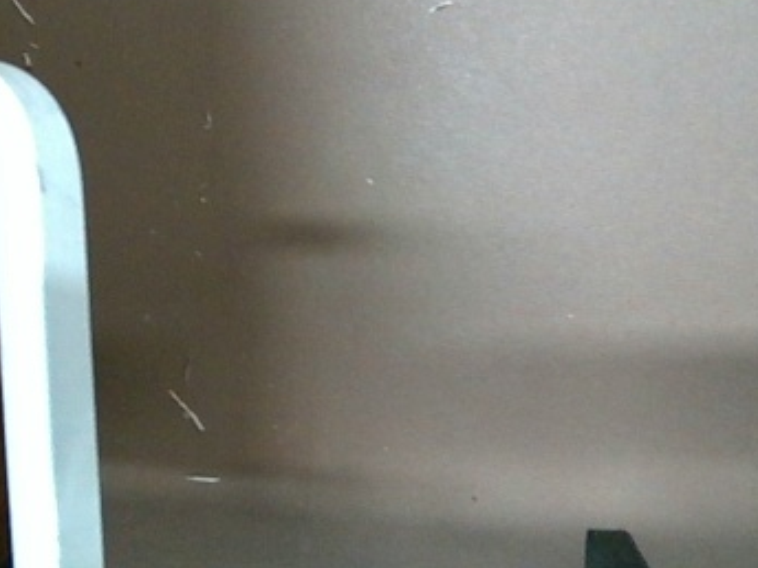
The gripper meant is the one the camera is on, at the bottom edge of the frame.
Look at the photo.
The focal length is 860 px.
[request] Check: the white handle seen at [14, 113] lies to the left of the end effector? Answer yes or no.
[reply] Yes.
